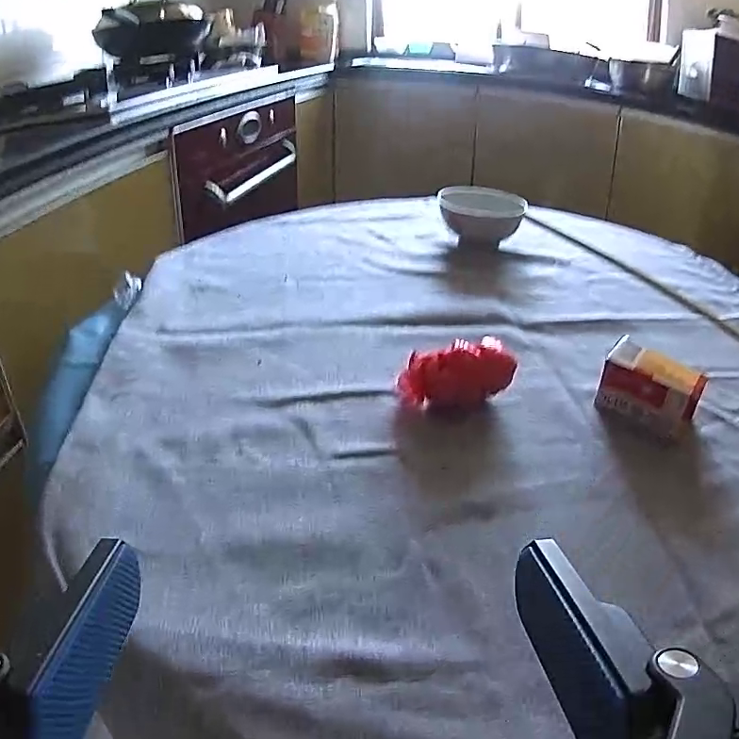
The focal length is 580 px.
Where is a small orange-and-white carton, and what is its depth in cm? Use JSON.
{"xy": [650, 390], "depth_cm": 38.6}
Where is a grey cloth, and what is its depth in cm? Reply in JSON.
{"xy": [419, 596], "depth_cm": 29.5}
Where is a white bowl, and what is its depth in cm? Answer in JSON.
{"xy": [483, 214], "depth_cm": 66.0}
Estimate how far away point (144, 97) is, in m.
0.816
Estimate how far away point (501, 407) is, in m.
0.432
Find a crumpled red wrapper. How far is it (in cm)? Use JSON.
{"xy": [457, 374], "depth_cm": 41.0}
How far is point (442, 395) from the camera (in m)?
0.414
